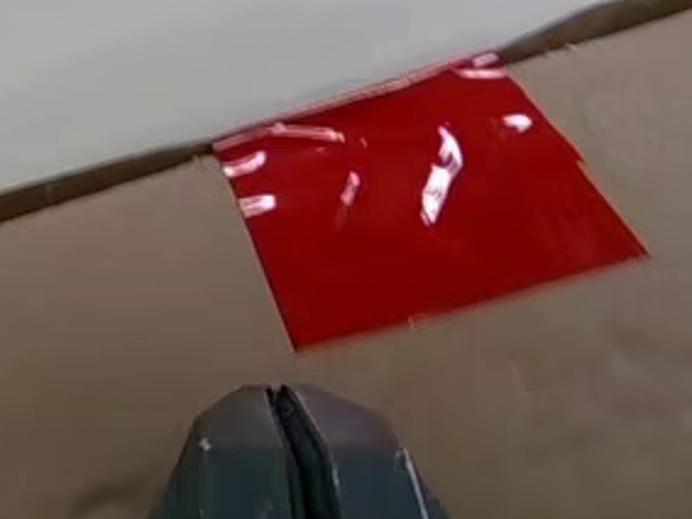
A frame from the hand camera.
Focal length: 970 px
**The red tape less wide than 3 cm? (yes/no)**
no

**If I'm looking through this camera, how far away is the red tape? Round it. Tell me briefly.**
Looks like 12 cm.

